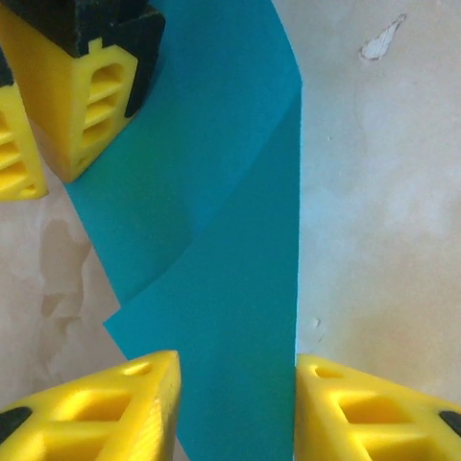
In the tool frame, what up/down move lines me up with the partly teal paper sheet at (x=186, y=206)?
The gripper should go 3.0 cm up.
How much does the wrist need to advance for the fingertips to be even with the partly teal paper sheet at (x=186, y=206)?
3.6 cm along the approach axis.
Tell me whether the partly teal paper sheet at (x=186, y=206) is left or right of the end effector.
Hmm, left.
